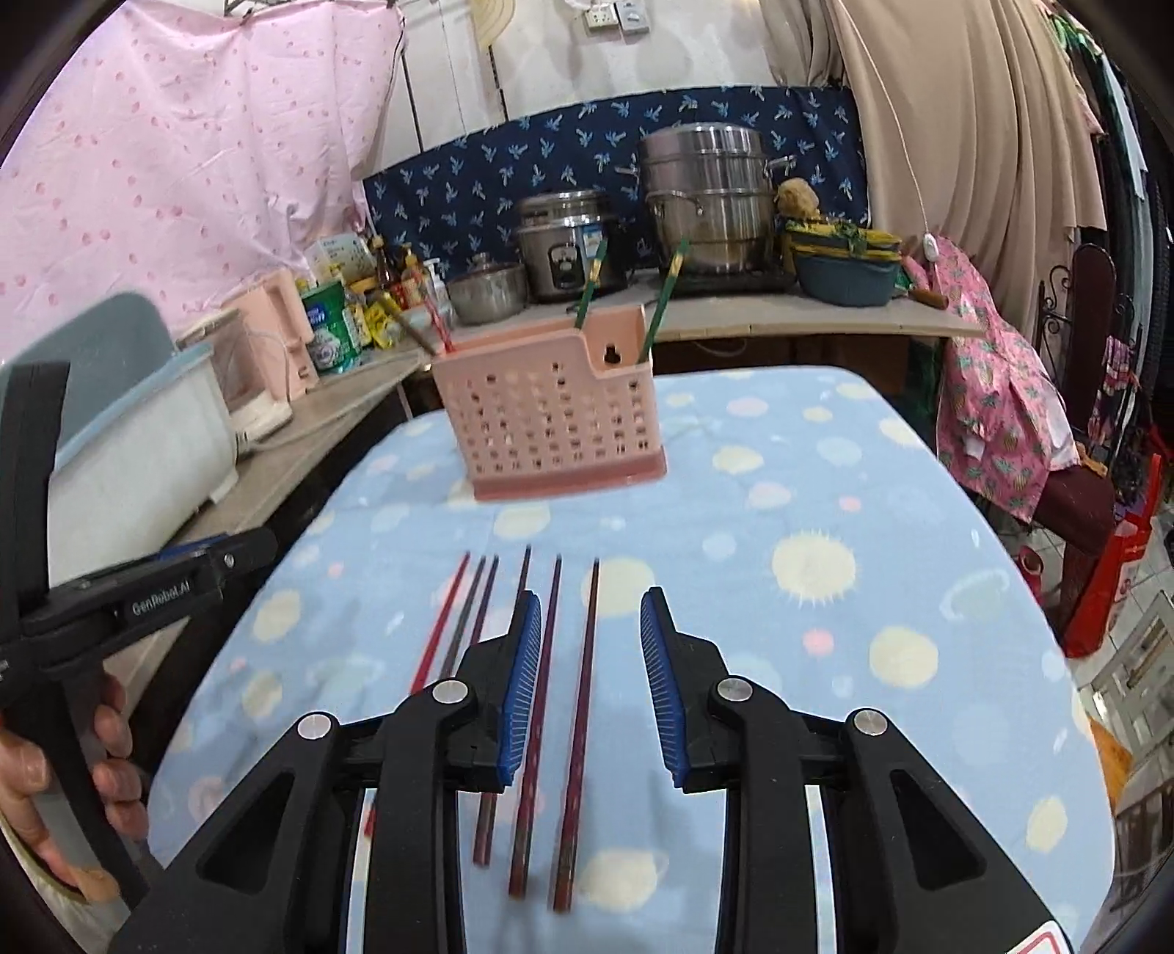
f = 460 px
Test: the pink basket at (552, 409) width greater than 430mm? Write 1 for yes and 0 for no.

0

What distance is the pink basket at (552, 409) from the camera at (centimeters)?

37.3cm

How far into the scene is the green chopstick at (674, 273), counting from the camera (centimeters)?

35.4cm

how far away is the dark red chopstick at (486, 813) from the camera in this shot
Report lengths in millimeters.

189mm

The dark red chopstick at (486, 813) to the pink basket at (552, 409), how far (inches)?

11.8in

